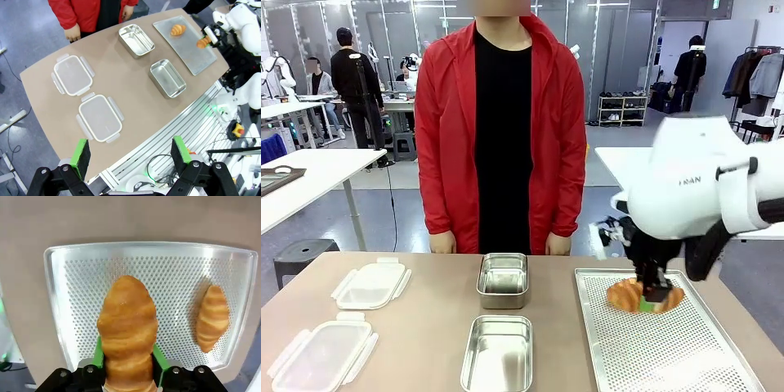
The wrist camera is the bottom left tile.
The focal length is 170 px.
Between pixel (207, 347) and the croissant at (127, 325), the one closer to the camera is the croissant at (127, 325).
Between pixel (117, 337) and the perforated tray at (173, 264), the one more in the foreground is pixel (117, 337).
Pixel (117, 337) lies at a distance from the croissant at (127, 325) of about 11mm.
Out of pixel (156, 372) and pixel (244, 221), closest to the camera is pixel (156, 372).
